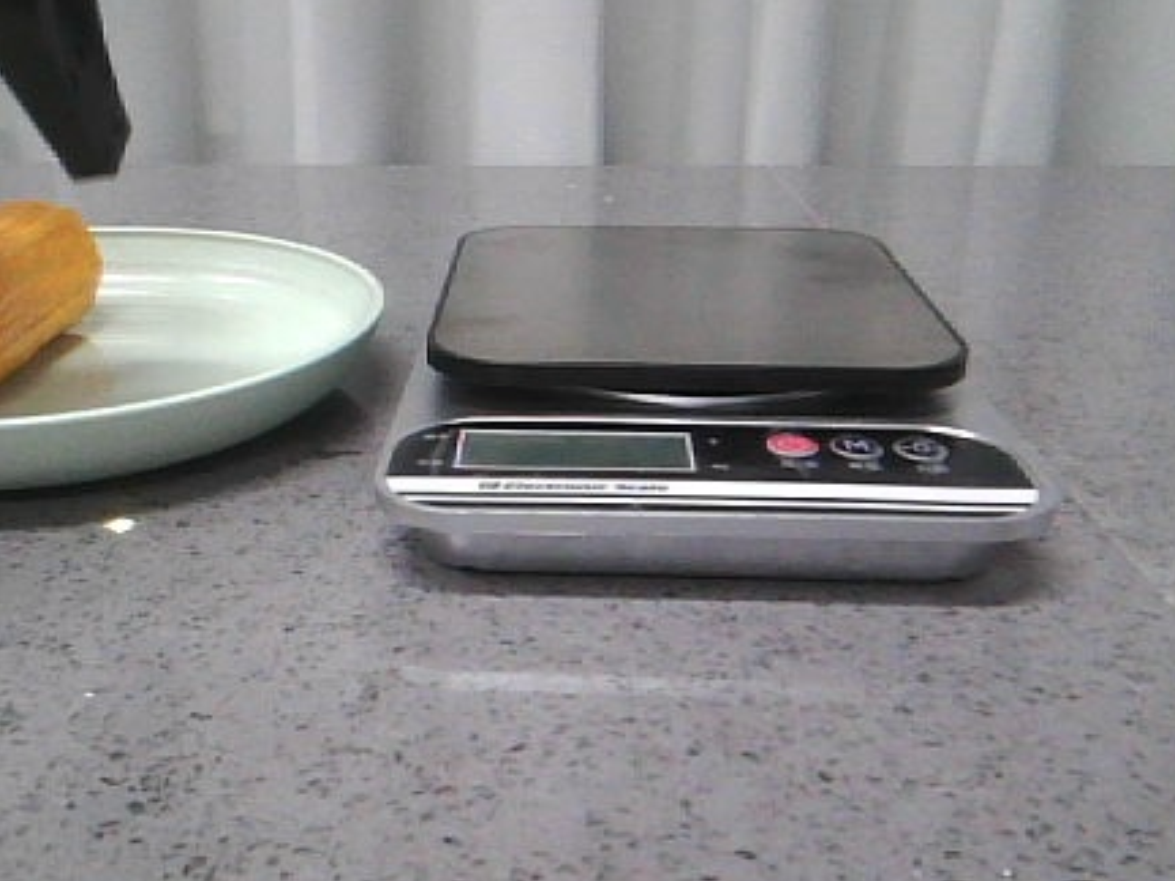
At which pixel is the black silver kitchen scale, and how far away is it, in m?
(662, 384), 0.323 m
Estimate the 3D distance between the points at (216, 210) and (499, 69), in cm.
21.3
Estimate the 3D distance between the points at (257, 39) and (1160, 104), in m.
0.545
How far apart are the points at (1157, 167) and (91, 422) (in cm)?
73.1
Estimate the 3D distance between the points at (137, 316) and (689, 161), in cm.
45.5
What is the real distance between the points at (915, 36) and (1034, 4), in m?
0.091
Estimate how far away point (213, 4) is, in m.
0.811
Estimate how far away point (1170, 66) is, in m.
0.801
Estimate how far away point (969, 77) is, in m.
0.796
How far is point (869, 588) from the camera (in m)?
0.288
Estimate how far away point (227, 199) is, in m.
0.850
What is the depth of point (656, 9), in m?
0.808
